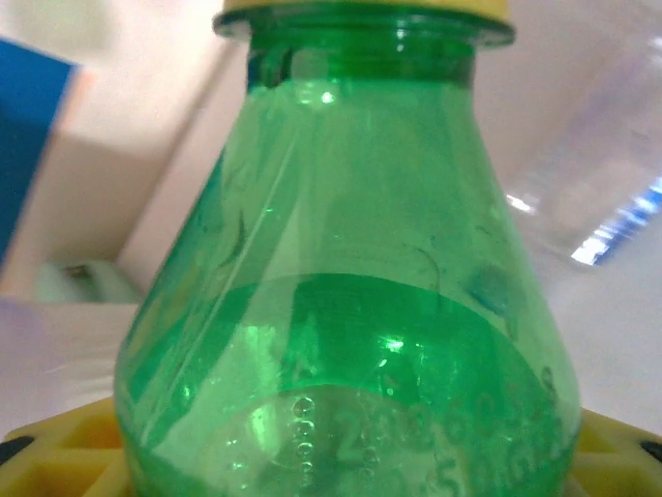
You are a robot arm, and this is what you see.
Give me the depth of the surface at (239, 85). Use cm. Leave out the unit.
45.6
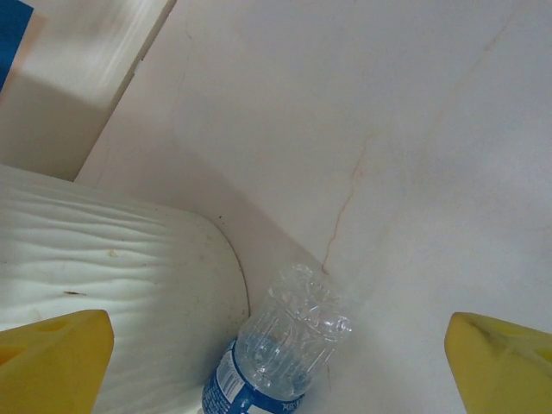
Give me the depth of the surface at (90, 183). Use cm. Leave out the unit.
54.4
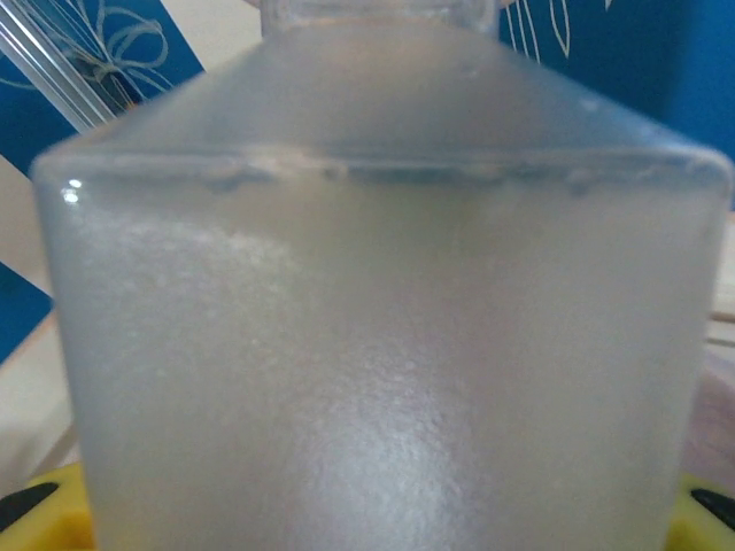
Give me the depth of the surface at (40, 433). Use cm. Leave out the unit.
67.5
